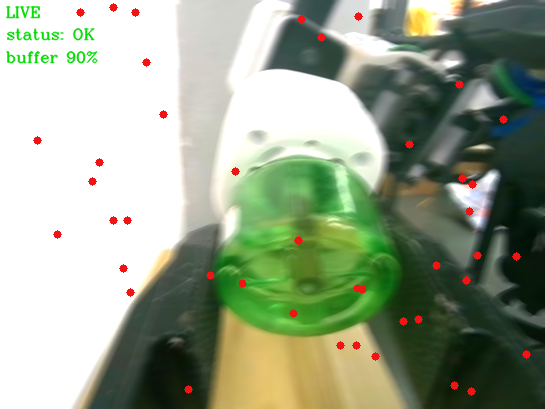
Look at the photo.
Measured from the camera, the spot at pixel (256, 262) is 7.2cm away.
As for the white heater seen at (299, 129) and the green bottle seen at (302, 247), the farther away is the white heater.
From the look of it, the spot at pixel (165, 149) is 55.2cm from the camera.
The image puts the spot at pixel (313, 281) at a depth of 7.4cm.
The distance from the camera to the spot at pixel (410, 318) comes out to 7.1cm.
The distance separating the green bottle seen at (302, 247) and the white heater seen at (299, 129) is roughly 3.6cm.
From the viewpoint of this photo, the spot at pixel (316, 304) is 7.9cm away.
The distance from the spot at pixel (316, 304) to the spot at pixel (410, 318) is 2.0cm.
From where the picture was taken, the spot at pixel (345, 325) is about 8.1cm away.
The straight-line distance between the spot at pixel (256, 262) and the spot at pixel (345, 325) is 2.9cm.
